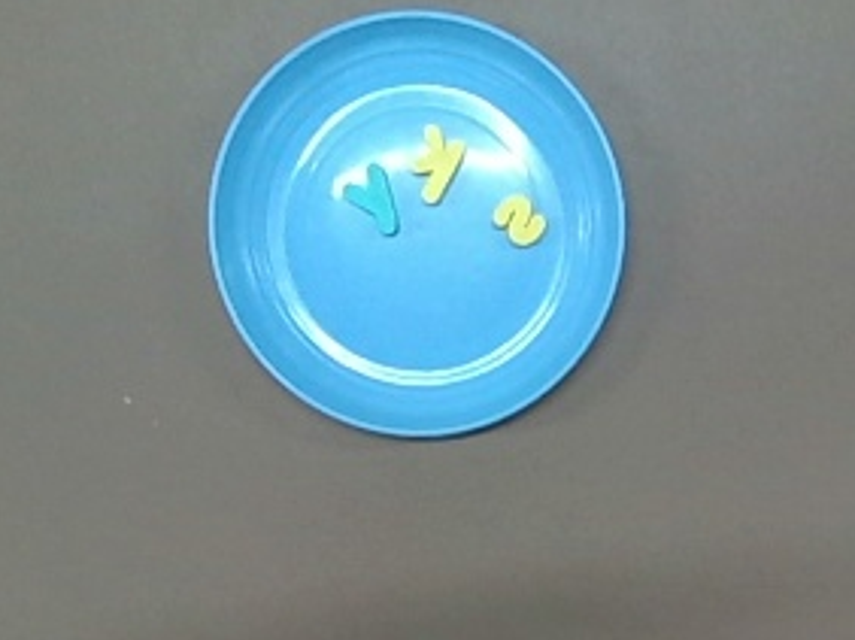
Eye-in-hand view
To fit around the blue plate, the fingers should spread 19.7 centimeters.
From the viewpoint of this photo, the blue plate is 57.0 centimeters away.
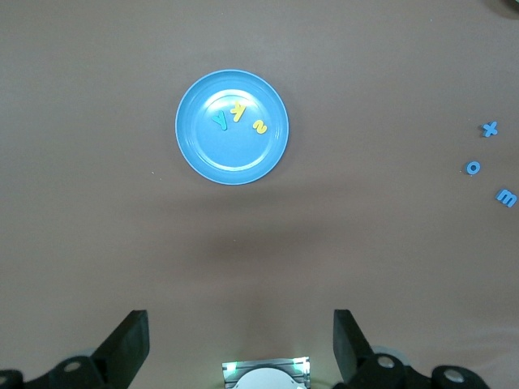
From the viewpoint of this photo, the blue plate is 56.1 centimeters away.
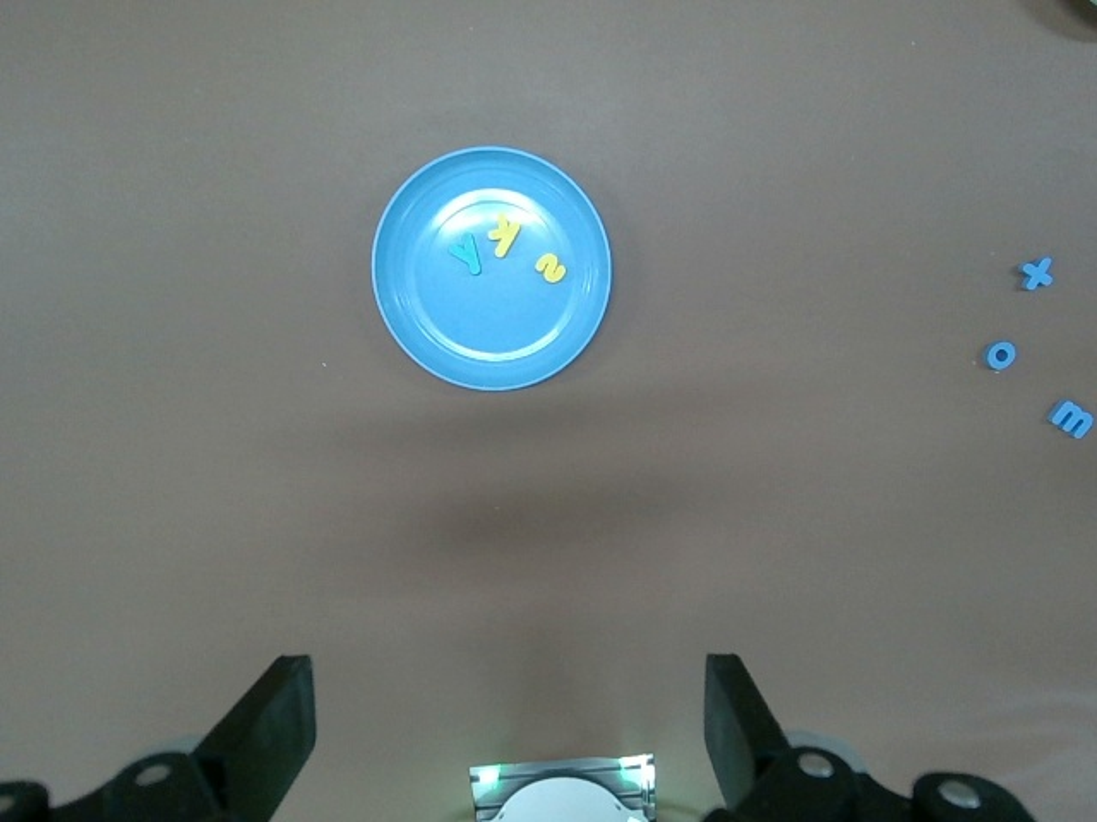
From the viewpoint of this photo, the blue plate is 56.4 centimeters away.
